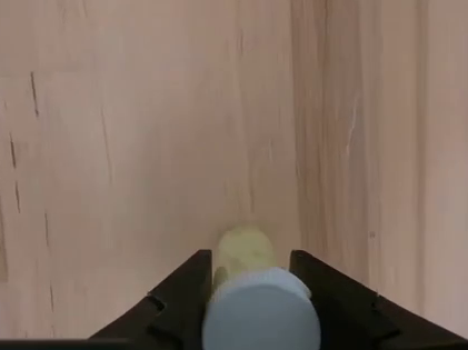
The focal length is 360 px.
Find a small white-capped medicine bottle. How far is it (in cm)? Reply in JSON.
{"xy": [259, 317], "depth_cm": 7.4}
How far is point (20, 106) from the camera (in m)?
0.12
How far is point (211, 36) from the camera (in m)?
0.13
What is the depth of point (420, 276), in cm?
14.6
